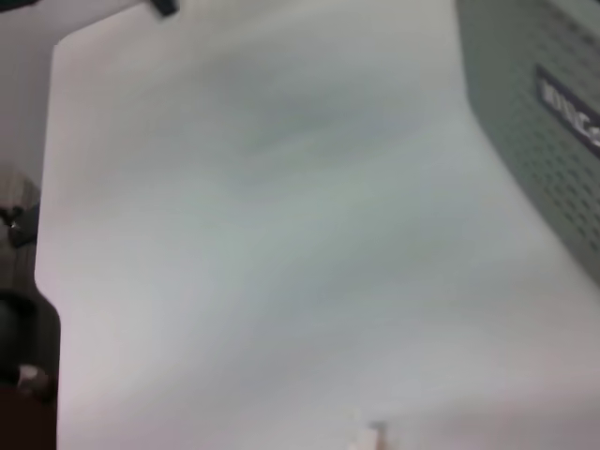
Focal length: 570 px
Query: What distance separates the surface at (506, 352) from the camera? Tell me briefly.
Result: The camera is separated from the surface at (506, 352) by 29.5 centimetres.
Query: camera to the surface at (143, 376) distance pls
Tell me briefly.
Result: The surface at (143, 376) lies at roughly 35.4 centimetres from the camera.
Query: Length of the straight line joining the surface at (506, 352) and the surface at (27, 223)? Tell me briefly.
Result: The distance from the surface at (506, 352) to the surface at (27, 223) is 159.4 centimetres.
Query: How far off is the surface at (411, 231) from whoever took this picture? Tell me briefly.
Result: The surface at (411, 231) has a depth from the camera of 36.1 centimetres.
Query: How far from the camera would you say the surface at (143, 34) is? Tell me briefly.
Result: From the lens, the surface at (143, 34) is about 63.8 centimetres away.
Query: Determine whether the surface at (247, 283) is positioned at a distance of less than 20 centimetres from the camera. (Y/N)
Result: N.
